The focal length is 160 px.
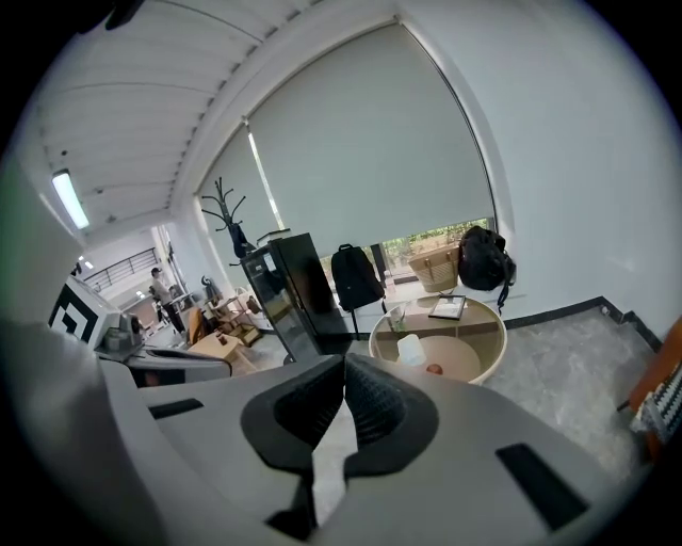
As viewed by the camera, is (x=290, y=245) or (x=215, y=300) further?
(x=215, y=300)

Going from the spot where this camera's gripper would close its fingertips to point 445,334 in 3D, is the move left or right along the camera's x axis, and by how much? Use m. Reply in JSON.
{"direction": "right", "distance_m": 0.511}

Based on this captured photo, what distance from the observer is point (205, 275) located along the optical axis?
258.4 cm

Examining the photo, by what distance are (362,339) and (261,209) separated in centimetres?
180.2

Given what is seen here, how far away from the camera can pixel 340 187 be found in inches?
49.51

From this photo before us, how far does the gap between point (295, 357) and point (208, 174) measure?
300.9cm

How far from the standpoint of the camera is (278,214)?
1627mm

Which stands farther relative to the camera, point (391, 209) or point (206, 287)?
point (206, 287)

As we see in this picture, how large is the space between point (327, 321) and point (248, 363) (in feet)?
3.068

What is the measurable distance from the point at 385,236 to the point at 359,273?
0.366m

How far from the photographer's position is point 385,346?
0.756 meters

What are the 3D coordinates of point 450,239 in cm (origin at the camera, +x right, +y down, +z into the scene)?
(93.1, -30.7, 124.7)

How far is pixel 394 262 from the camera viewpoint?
1541 millimetres

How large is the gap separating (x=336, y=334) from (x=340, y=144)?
159.5cm

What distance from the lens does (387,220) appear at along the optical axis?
121.0 centimetres

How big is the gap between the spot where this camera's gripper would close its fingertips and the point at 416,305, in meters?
0.946

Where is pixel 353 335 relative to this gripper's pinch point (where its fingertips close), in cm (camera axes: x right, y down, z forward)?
(10.4, 54.7, 143.0)

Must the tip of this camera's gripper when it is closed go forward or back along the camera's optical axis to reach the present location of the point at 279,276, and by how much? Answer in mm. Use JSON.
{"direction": "forward", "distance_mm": 886}

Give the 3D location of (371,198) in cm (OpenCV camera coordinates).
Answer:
(22.0, -59.6, 119.5)

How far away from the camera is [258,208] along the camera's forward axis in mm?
1709

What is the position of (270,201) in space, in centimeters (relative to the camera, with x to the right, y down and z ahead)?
(-80.5, -80.9, 160.1)

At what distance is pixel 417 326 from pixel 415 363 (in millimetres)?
265

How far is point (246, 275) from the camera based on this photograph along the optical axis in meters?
1.144

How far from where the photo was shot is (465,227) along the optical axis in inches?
45.26

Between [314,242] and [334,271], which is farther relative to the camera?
[314,242]

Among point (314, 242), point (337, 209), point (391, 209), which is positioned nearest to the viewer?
point (391, 209)

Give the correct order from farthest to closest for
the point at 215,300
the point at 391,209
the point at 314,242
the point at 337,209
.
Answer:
the point at 215,300 > the point at 314,242 > the point at 337,209 > the point at 391,209
